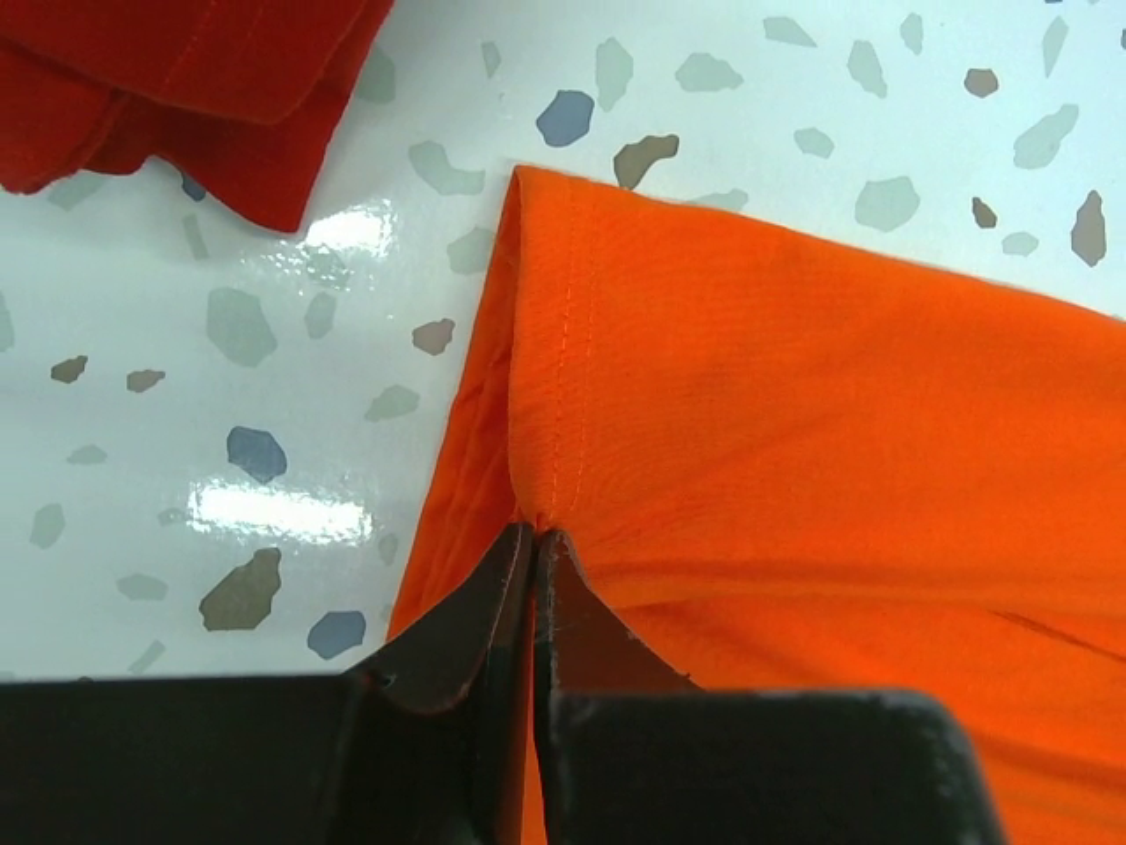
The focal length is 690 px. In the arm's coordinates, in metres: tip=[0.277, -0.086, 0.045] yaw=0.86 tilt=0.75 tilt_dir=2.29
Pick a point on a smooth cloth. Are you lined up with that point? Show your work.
Smooth cloth: pixel (233, 88)
Spot straight below the gripper: (524, 507)
Offset right in the picture: about -0.051 m
Offset up in the picture: about 0.083 m
Picture right, in the arm's axes = (cos(yaw), sin(yaw)) = (cos(0.86), sin(0.86)) = (0.652, 0.758)
Picture up, in the arm's axes = (-sin(yaw), cos(yaw)) = (-0.758, 0.652)
Move = offset right * picture right + offset up * picture up = -0.051 * (0.652, 0.758) + 0.083 * (-0.758, 0.652) = (-0.096, 0.015) m
New position = tip + move = (0.277, -0.086) + (-0.096, 0.015) = (0.181, -0.071) m
Distance to move = sqrt((-0.096)^2 + 0.015^2) = 0.097 m
Lined up (within 0.02 m)? 0.097 >= 0.02, so no
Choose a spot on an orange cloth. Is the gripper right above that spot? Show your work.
Orange cloth: pixel (831, 465)
Spot straight below the gripper: (524, 507)
Offset right in the picture: about 0.078 m
Offset up in the picture: about 0.013 m
Picture right, in the arm's axes = (cos(yaw), sin(yaw)) = (cos(0.86), sin(0.86)) = (0.652, 0.758)
Picture up, in the arm's axes = (-sin(yaw), cos(yaw)) = (-0.758, 0.652)
Move = offset right * picture right + offset up * picture up = 0.078 * (0.652, 0.758) + 0.013 * (-0.758, 0.652) = (0.041, 0.068) m
New position = tip + move = (0.277, -0.086) + (0.041, 0.068) = (0.318, -0.018) m
Distance to move = sqrt(0.041^2 + 0.068^2) = 0.079 m
Lined up (within 0.02 m)? 0.079 >= 0.02, so no
